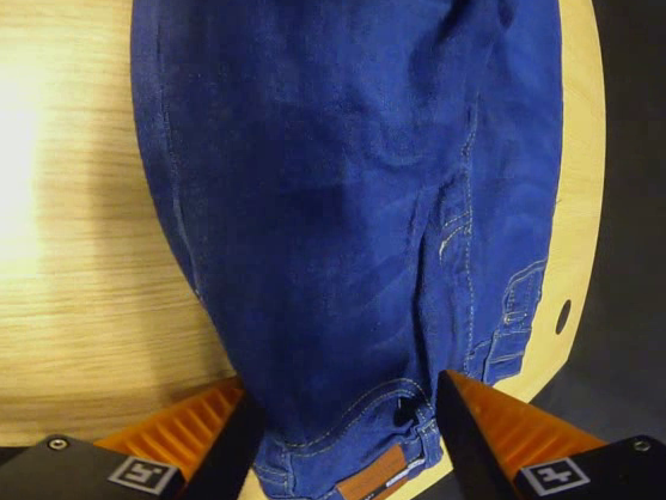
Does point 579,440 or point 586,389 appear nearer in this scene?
point 579,440

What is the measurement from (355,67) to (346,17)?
2.3 cm

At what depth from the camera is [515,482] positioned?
68 mm

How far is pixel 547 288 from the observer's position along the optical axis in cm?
34.3

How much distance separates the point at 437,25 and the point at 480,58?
38 millimetres

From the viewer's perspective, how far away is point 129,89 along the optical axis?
89 millimetres

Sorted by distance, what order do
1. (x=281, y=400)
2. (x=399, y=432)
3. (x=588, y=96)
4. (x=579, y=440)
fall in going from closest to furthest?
(x=579, y=440), (x=281, y=400), (x=399, y=432), (x=588, y=96)

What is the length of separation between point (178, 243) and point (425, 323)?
118 mm

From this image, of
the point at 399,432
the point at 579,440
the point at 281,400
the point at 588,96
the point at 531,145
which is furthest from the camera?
the point at 588,96

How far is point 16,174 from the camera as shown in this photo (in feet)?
0.244

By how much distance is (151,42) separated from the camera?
85mm

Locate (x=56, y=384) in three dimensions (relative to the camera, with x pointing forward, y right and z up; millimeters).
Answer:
(90, -86, -50)

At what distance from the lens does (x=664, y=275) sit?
423mm

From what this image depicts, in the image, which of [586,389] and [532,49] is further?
[586,389]

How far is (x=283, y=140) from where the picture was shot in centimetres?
11.5

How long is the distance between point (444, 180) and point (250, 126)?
0.100 metres

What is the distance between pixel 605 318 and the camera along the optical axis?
50.8 cm

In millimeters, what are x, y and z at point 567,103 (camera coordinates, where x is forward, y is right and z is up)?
(311, 240, 164)

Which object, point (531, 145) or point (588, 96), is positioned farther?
point (588, 96)

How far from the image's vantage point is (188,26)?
3.46 inches

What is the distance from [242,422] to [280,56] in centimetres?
13.4

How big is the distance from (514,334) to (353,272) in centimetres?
19.2

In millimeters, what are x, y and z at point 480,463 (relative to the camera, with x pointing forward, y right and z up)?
(85, 39, -68)
